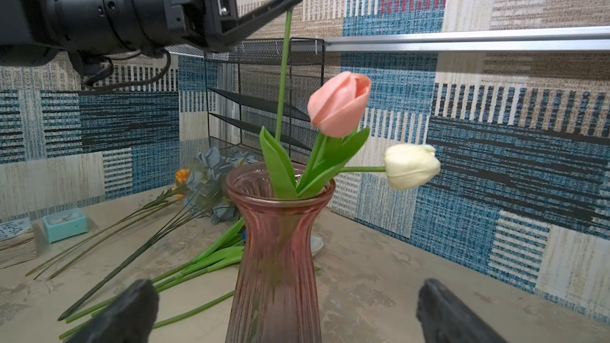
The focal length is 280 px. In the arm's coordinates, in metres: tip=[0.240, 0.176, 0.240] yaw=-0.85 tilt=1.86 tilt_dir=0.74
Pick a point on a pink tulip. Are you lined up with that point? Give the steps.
Pink tulip: pixel (341, 104)
Going straight down, the gripper lands: below the image
Error right in the image ≈ 0.031 m
Error up in the image ≈ 0.085 m
Image right, in the arm's axes = (cos(yaw), sin(yaw)) = (cos(-0.85), sin(-0.85)) = (0.660, -0.751)
Image up, in the arm's axes = (-sin(yaw), cos(yaw)) = (0.751, 0.660)
Move = error right · image right + error up · image up = 0.031 · (0.660, -0.751) + 0.085 · (0.751, 0.660) = (0.084, 0.033) m
New position = tip + move = (0.240, 0.176) + (0.084, 0.033) = (0.324, 0.209) m
Distance to move = √(0.084² + 0.033²) = 0.090 m
Lined up (within 0.02 m)? 0.090 ≥ 0.02, so no
